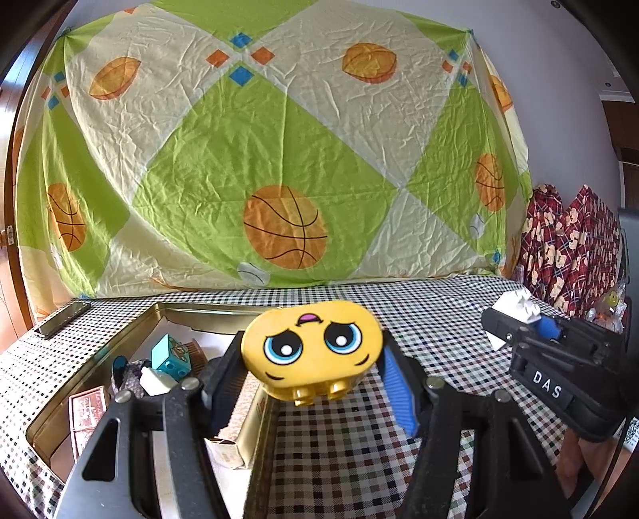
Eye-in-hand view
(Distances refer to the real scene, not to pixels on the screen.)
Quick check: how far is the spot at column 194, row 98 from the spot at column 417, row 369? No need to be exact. about 51 cm
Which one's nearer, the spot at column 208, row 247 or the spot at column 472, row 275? the spot at column 208, row 247
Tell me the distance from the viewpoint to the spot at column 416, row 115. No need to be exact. about 42 cm
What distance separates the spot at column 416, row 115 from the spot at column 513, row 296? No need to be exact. about 47 cm
